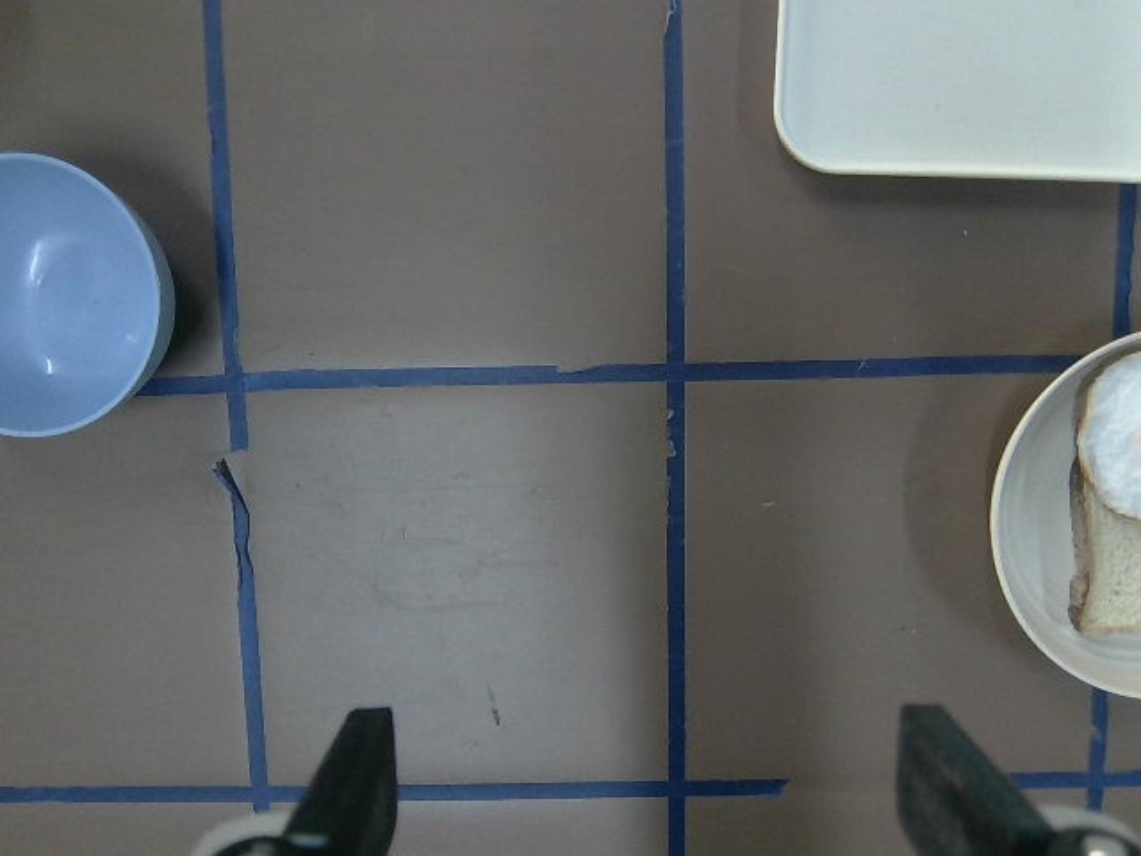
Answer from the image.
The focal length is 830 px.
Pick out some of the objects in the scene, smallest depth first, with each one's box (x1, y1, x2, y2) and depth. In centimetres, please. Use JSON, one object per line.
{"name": "white tray", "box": [774, 0, 1141, 182], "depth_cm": 42.8}
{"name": "blue bowl", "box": [0, 153, 175, 437], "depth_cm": 43.8}
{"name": "bread slice", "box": [1070, 460, 1141, 635], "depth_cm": 44.0}
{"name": "white plate", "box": [991, 333, 1141, 697], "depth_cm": 44.7}

